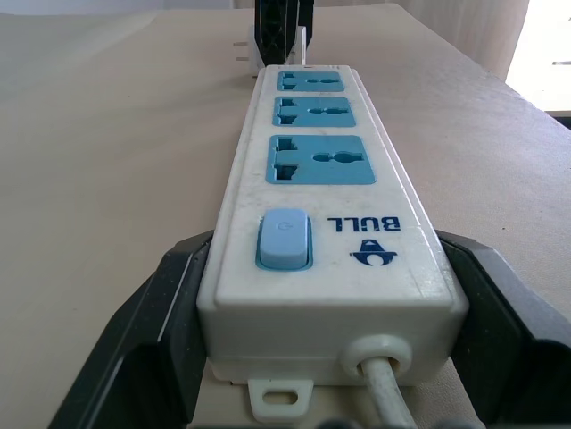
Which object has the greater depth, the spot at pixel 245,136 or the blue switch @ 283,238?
the spot at pixel 245,136
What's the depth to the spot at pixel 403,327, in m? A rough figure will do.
approximately 0.07m
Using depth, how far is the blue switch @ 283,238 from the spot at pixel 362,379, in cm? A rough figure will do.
approximately 4cm
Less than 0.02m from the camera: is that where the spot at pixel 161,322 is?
no
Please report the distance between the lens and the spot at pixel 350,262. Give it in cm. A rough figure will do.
approximately 8cm
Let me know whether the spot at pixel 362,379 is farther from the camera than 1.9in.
yes
